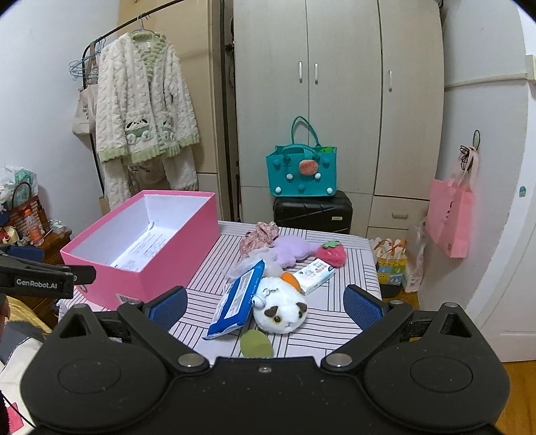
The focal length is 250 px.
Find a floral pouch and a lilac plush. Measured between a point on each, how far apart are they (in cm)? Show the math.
Floral pouch: pixel (260, 237), depth ≈ 49.9 cm
Lilac plush: pixel (291, 251), depth ≈ 47.8 cm
Difference across the image ≈ 6.6 cm
Depth difference = 49.9 - 47.8 = 2.1 cm
Straight-line distance = sqrt(difference across the image^2 + depth difference^2) = sqrt(6.6^2 + 2.1^2) = 6.9 cm
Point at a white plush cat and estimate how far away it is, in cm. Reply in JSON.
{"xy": [279, 309], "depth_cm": 31.5}
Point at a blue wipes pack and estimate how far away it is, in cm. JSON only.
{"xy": [239, 299], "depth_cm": 33.5}
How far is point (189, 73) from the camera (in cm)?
114.0
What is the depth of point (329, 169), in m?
1.02
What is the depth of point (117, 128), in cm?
83.6
